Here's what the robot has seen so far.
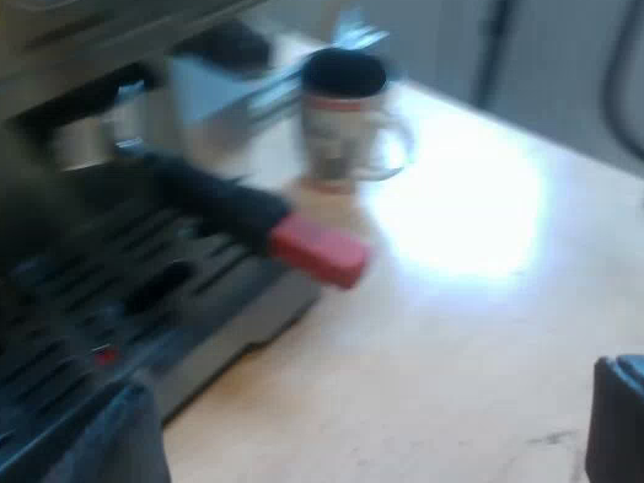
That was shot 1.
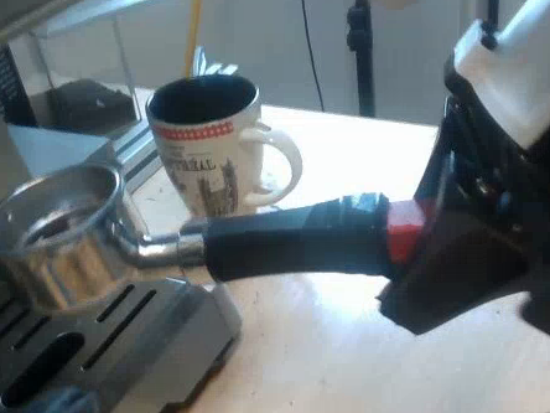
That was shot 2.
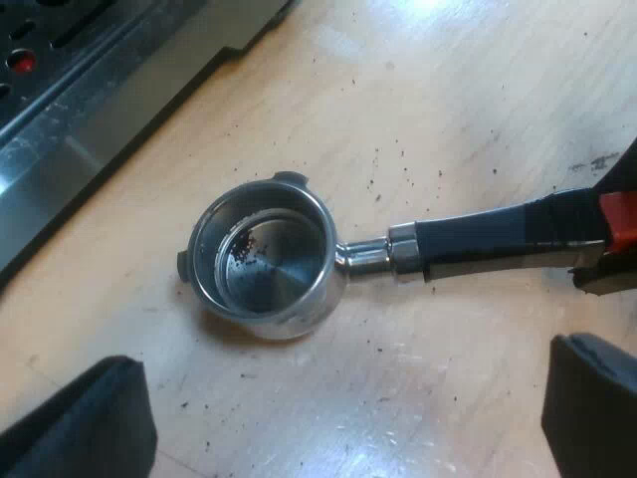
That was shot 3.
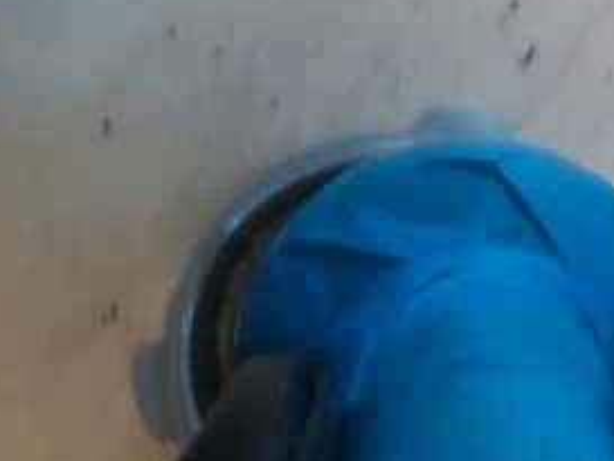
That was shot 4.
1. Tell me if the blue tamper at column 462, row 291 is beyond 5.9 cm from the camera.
Yes.
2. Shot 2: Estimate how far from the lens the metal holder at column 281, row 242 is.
29 cm.
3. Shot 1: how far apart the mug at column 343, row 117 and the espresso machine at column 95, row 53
27 cm.
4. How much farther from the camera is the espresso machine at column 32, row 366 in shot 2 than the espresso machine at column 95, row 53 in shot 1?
9 cm.
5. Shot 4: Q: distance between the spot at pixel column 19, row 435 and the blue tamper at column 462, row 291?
11 cm.
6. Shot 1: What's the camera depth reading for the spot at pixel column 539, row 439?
44 cm.
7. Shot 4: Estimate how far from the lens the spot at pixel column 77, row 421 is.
21 cm.
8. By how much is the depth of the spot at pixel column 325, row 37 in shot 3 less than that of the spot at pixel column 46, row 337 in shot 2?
8 cm.
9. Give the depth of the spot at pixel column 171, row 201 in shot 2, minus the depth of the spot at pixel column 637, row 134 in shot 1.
-84 cm.
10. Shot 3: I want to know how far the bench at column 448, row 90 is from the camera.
32 cm.
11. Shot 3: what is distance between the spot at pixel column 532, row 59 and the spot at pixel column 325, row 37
12 cm.
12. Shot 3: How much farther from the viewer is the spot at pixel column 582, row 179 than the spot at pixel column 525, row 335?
4 cm.
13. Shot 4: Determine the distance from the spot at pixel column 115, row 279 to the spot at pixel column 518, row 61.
7 cm.
